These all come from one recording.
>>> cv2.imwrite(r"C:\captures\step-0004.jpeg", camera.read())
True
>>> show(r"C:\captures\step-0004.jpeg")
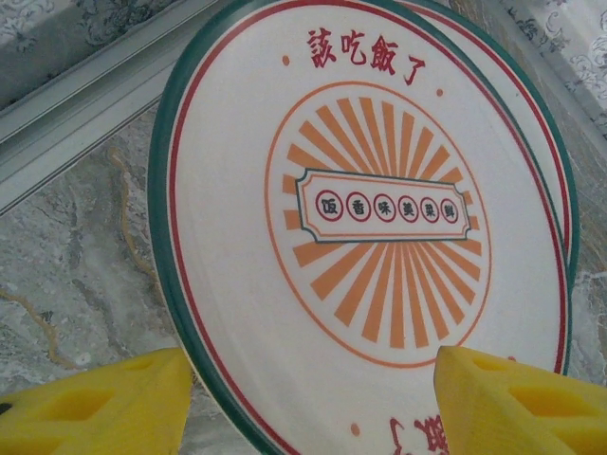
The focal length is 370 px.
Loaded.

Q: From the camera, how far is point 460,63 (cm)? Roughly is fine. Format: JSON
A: {"answer_cm": 18}
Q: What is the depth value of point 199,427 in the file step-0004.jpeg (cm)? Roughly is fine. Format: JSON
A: {"answer_cm": 15}
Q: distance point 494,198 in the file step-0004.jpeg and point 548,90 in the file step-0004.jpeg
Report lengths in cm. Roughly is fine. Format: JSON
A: {"answer_cm": 12}
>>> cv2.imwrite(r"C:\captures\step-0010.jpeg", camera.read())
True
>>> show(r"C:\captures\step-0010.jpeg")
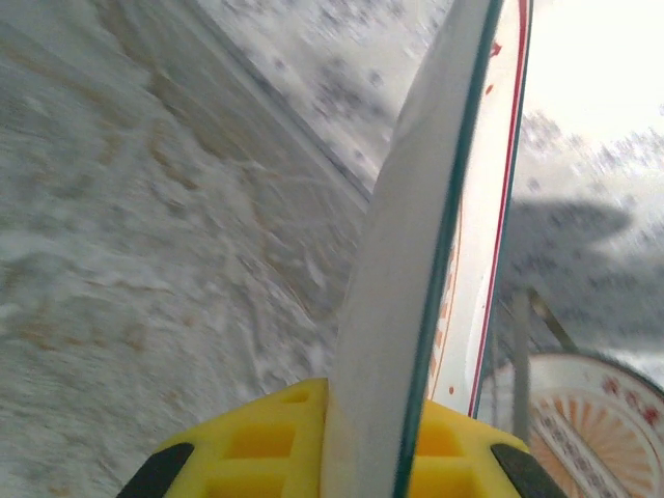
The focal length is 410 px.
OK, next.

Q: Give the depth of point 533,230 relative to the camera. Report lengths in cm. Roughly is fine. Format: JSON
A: {"answer_cm": 44}
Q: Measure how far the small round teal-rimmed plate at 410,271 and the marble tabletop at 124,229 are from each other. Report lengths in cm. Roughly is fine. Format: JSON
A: {"answer_cm": 23}
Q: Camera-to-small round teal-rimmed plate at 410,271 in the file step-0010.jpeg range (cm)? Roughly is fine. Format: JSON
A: {"answer_cm": 6}
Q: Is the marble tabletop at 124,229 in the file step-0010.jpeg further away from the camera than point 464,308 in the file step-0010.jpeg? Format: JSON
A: {"answer": true}
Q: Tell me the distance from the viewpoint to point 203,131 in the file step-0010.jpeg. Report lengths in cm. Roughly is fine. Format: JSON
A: {"answer_cm": 30}
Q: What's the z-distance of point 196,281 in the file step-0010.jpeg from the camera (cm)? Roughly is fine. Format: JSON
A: {"answer_cm": 26}
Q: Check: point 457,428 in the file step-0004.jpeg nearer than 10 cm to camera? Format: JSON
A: {"answer": true}
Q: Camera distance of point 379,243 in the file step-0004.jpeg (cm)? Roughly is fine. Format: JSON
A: {"answer_cm": 15}
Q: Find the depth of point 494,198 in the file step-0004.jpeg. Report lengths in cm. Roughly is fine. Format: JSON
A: {"answer_cm": 18}
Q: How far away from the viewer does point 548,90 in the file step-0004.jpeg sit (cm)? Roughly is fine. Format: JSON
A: {"answer_cm": 24}
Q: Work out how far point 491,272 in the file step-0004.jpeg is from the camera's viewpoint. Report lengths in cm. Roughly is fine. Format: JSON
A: {"answer_cm": 17}
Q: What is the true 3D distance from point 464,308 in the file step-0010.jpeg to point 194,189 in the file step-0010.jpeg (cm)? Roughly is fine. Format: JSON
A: {"answer_cm": 19}
